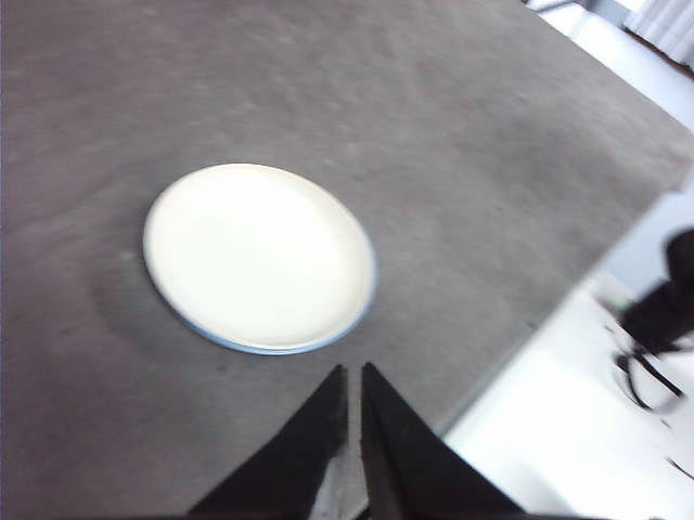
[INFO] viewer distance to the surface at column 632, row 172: 29.2 in
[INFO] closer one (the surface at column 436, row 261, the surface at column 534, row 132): the surface at column 436, row 261
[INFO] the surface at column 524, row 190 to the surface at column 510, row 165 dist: 1.8 in
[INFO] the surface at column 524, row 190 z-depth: 25.6 in
